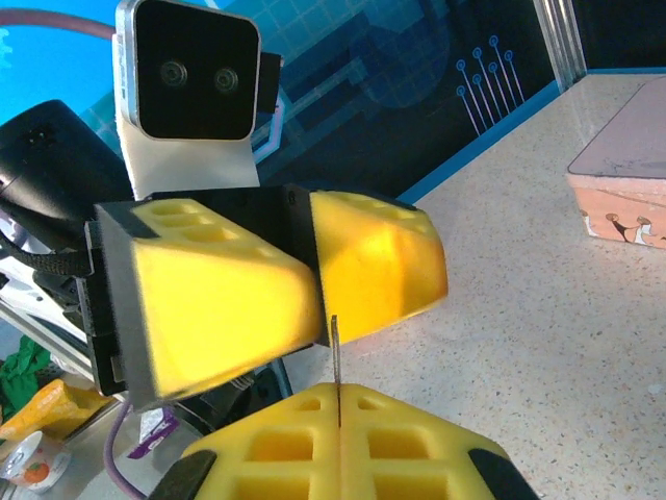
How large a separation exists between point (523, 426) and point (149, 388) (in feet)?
1.11

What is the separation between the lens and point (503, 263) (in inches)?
19.34

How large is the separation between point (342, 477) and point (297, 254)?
10.7 cm

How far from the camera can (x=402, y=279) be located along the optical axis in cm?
11.4

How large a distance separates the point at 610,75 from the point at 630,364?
1.853 ft

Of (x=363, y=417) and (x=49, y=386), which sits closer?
(x=363, y=417)

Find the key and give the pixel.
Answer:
(336, 359)

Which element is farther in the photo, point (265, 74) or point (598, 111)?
point (598, 111)

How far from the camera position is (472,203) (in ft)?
2.02

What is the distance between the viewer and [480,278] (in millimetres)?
493

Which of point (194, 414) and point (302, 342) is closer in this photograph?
point (302, 342)

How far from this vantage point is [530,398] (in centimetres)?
35.5

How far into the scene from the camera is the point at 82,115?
0.58 metres

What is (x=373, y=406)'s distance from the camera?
0.08 m

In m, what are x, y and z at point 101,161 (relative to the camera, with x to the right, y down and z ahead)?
(-0.113, -0.045, 0.196)

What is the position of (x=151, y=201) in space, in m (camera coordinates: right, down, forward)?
(-0.051, -0.015, 0.114)

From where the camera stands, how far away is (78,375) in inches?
28.50

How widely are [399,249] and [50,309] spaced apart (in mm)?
410
